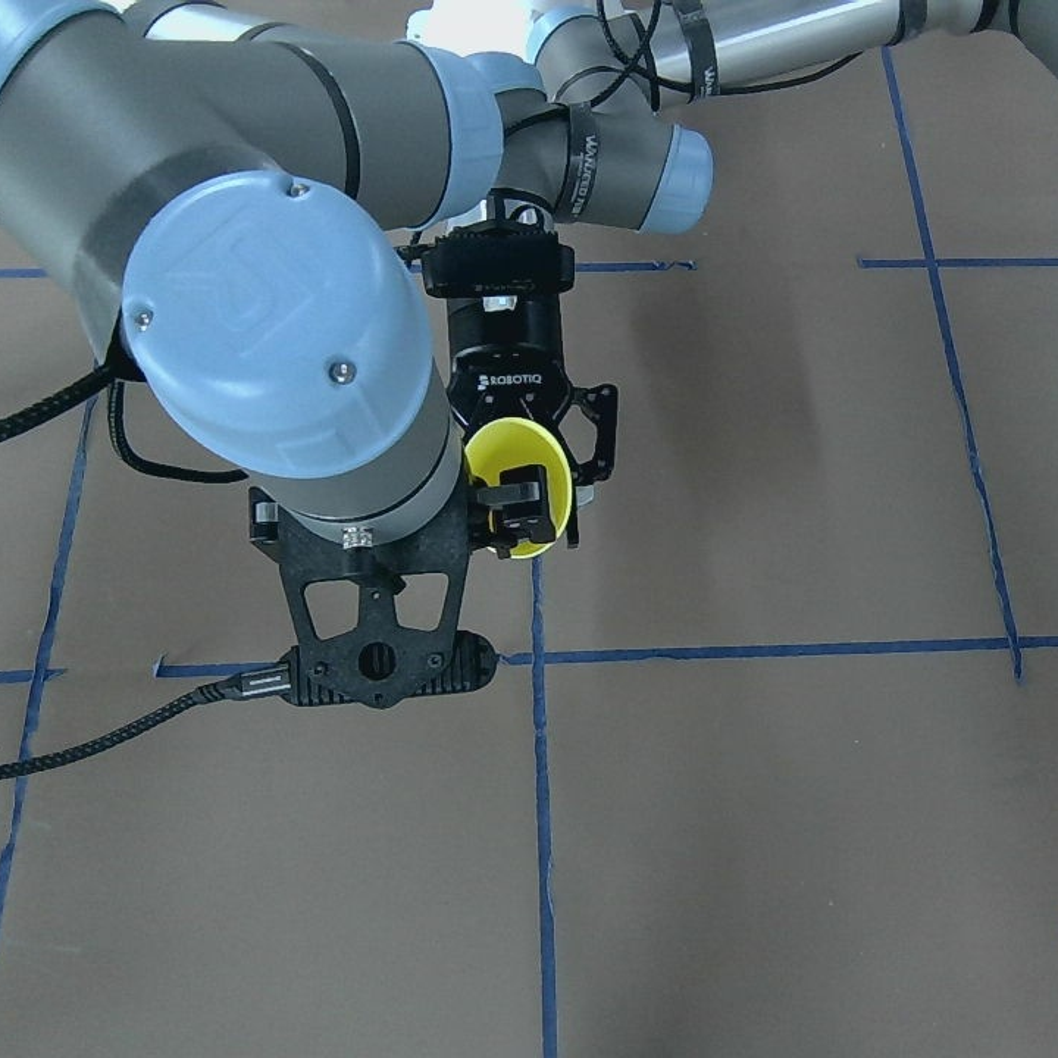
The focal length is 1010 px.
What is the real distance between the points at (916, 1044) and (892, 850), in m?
0.134
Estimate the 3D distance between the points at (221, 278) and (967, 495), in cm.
78.1
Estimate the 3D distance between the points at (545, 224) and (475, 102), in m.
0.232
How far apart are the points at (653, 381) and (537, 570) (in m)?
0.220
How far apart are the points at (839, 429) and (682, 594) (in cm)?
22.2
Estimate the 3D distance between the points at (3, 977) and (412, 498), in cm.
60.9
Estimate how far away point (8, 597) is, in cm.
84.0
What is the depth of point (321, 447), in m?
0.282
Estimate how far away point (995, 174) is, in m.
1.071
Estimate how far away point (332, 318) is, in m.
0.265
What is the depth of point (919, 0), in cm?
78.8
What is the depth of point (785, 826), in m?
0.788
